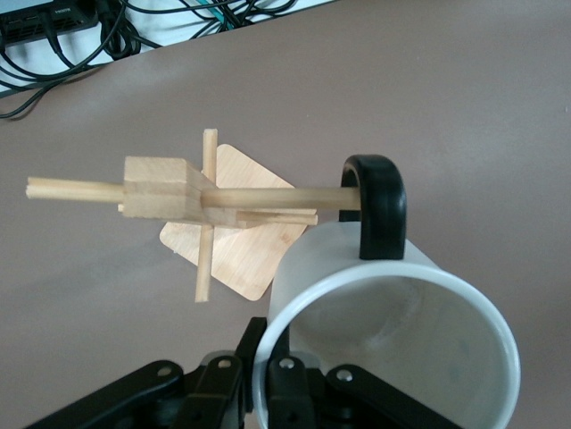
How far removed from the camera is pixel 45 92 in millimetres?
479

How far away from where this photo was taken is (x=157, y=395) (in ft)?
0.337

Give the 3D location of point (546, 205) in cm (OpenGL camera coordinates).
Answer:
(37.4, 1.9, -49.7)

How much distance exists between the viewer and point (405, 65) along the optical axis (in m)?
0.500

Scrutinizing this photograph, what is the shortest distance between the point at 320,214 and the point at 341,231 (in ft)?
1.032

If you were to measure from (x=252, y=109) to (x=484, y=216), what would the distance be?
36.4cm

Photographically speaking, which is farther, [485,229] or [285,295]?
[485,229]

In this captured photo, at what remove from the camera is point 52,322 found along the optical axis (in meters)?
0.463

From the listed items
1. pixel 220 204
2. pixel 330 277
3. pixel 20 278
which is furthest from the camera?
pixel 20 278

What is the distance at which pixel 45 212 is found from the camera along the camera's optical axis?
0.470 m

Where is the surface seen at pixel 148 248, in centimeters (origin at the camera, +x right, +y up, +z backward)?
(-19.2, -4.1, -47.3)

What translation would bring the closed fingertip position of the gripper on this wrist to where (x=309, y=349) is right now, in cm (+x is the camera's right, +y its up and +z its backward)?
(2.3, -1.7, -4.4)

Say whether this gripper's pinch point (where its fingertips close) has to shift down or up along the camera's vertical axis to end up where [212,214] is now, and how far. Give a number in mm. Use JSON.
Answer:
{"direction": "up", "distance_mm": 65}

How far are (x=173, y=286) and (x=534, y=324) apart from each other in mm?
511

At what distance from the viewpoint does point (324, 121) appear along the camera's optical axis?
491mm

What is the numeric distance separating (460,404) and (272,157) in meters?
0.389

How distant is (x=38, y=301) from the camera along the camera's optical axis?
46.4 centimetres

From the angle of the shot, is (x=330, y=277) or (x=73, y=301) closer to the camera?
(x=330, y=277)

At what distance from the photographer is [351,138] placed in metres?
0.492

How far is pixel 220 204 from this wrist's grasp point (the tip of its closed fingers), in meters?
0.073

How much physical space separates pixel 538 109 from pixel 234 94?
445 mm

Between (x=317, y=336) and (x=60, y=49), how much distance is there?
1.650 ft

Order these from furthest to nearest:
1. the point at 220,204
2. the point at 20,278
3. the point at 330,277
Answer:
the point at 20,278 > the point at 220,204 > the point at 330,277

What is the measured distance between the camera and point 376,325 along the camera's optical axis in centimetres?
21.0

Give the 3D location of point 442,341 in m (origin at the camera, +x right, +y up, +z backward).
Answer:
(0.075, -0.060, -0.167)

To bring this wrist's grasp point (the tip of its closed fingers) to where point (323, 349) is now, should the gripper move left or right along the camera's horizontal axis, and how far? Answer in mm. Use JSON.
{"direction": "right", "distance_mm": 32}
